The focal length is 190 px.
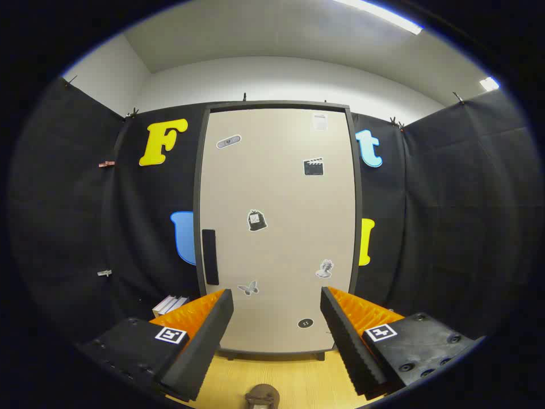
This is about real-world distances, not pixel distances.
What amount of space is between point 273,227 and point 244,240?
7.2 cm

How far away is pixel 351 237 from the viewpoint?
38.5 cm

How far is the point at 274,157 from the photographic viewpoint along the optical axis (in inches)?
15.88

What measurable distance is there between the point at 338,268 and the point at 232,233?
0.255 meters

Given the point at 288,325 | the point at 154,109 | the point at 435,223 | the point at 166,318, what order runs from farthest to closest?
1. the point at 154,109
2. the point at 435,223
3. the point at 288,325
4. the point at 166,318

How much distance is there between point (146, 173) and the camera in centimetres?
84.6

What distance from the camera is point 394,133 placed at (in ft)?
3.307

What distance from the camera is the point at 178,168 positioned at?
870 millimetres

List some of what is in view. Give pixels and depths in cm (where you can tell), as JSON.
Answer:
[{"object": "wooden floor", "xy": [273, 378]}, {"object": "tall shoe cabinet", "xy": [276, 227], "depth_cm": 39.3}, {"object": "dark vertical handle", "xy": [210, 257], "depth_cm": 39.6}]

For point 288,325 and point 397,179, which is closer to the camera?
point 288,325

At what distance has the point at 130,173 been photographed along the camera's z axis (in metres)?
0.827

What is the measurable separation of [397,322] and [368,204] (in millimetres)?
1042

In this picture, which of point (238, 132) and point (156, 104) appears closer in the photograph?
point (238, 132)

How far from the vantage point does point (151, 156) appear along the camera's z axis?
33.86 inches

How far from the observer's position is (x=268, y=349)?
388mm

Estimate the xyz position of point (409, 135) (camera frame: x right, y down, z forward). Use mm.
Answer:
(925, -556, 929)

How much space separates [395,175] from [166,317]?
1.279 metres

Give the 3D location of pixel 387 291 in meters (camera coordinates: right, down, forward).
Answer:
(0.781, 0.669, 0.956)
